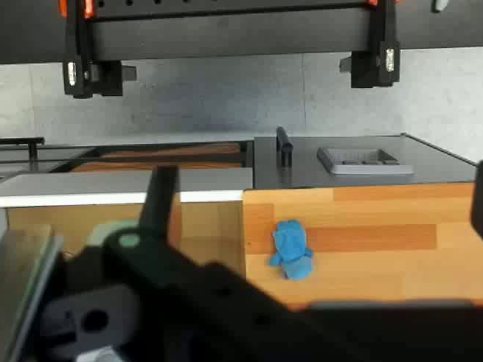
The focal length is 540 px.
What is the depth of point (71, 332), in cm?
11.1
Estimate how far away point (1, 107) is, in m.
1.268
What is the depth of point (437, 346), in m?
0.086
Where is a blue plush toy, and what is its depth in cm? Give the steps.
Pixel: (294, 255)
Opposite edges: (290, 220), (290, 279)
Size in the image = 279 − 220 = 59 px
Physical size ≈ 6.2 cm
Depth = focal length × physical size ÷ size in the image = 540 × 6.2 ÷ 59 = 56.7 cm
